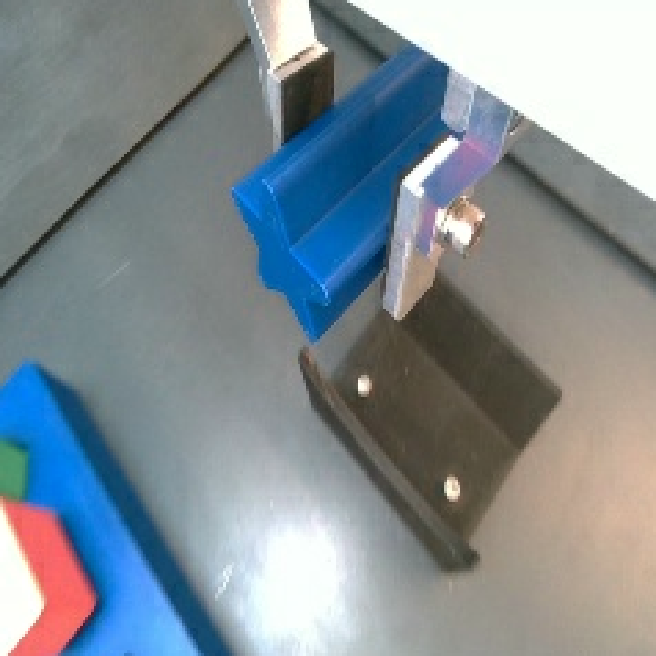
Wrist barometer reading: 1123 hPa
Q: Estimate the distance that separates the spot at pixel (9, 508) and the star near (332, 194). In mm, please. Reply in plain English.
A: It comes to 198 millimeters.
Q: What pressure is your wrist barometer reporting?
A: 1123 hPa
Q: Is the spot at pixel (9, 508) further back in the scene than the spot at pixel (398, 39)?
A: no
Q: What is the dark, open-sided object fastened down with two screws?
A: A bracket-like fixture
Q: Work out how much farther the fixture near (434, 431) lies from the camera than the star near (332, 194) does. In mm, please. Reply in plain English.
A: It's 155 millimeters farther away.
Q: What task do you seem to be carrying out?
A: I seem to be moving a blue star-shaped block held in my gripper near a dark fixture.
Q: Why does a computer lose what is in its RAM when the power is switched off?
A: Ordinary RAM is volatile, so it needs constant power to hold its data.
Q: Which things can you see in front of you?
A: Gripper fingers, a blue star-shaped block, a dark bracket, a blue board with colored pieces
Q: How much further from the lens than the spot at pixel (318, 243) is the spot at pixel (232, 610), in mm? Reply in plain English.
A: 143 millimeters behind.
